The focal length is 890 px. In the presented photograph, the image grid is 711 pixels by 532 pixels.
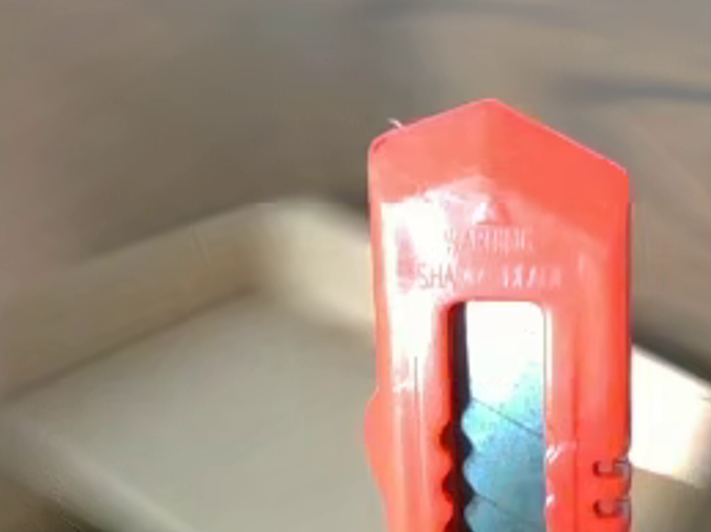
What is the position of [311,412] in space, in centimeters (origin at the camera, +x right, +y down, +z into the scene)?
(-1.4, 5.0, 30.7)

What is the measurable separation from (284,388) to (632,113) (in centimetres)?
19.5

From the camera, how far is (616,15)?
1.351 ft

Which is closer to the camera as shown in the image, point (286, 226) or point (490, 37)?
point (286, 226)

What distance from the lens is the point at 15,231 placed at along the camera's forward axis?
0.461 meters

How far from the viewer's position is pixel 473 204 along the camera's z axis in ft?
0.255

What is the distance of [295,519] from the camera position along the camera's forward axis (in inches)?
10.24

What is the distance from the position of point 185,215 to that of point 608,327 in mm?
373

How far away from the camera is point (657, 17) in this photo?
1.325 ft

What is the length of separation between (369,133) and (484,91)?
0.056 meters

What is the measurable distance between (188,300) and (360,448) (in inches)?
3.93

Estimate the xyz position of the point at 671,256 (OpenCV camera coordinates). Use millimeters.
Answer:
(129, -5, 350)

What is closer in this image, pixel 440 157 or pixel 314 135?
pixel 440 157

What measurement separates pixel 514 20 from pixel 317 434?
23.4cm

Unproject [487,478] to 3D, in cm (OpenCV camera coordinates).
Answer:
(1.2, 1.9, 8.0)

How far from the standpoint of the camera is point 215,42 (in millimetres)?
478

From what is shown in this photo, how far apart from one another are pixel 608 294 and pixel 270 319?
293 millimetres

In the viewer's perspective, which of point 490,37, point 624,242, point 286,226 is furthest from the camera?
point 490,37

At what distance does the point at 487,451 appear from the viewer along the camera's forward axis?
0.261ft

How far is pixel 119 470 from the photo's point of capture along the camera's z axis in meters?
0.275

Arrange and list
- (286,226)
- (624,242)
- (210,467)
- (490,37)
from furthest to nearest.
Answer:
1. (490,37)
2. (286,226)
3. (210,467)
4. (624,242)

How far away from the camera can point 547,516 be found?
7.7cm

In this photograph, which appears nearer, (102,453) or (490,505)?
(490,505)
